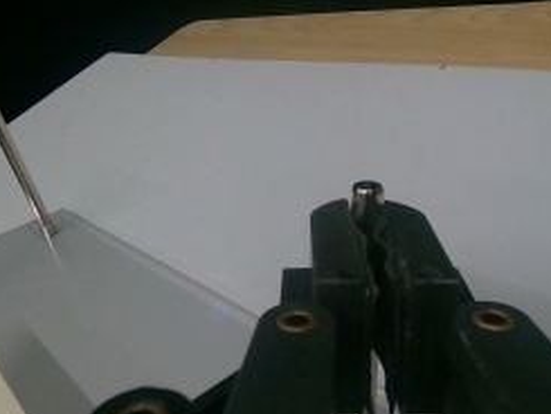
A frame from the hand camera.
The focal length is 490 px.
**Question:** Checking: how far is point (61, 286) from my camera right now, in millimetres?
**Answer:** The camera is 234 millimetres from point (61, 286).

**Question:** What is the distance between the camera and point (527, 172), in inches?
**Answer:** The camera is 6.4 inches from point (527, 172).

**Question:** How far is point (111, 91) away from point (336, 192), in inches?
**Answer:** It's about 11.6 inches.

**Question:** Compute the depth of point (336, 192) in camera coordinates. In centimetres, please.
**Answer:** It's 19.9 centimetres away.

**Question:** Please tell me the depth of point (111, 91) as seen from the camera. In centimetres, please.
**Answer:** Somewhere near 42.6 centimetres.

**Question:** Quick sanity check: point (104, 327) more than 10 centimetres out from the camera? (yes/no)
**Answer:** yes

